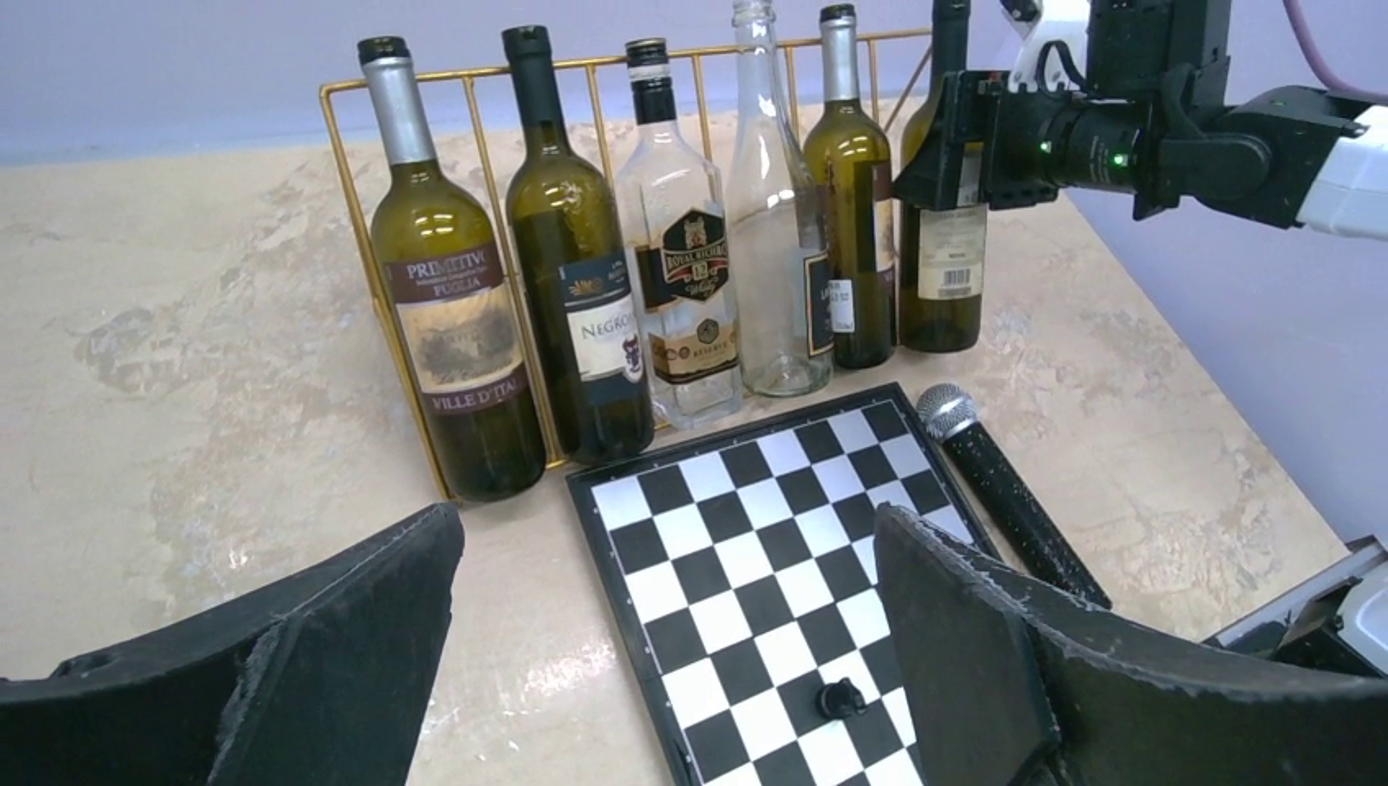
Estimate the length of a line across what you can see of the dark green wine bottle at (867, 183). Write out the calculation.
Real size: about 5.6 cm
Edge pixels: (823, 190), (891, 180)
Size in pixels = sqrt((891 - 823)^2 + (190 - 180)^2) = 69 px
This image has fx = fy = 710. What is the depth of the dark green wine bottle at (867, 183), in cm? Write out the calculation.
Distance from the camera = focal length * real size / size in pixels = 710 * 5.6 / 69 = 57.6 cm
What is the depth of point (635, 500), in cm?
52.8
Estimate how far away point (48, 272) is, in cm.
52.7
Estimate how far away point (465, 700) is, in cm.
45.1
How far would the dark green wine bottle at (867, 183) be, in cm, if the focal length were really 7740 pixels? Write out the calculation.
Distance from the camera = focal length * real size / size in pixels = 7740 * 5.6 / 69 = 628.2 cm
